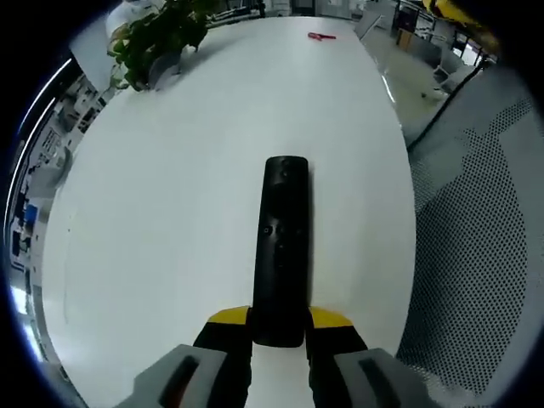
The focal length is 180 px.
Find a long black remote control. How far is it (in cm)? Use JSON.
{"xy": [278, 314], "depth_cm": 10.3}
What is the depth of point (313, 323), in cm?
8.2
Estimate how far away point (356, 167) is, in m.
0.156
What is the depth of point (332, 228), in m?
0.139
